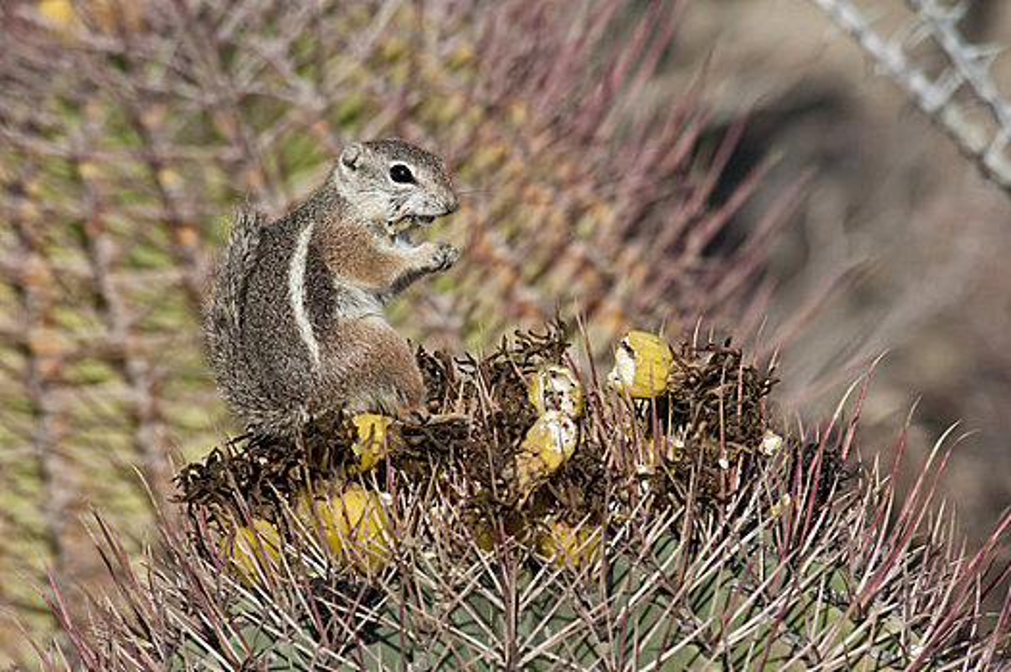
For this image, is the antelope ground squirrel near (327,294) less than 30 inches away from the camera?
yep
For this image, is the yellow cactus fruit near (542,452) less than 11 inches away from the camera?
nope
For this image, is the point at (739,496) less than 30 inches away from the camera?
yep
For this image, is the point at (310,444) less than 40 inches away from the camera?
yep
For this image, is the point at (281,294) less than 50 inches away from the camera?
yep
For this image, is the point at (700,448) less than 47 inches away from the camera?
yep
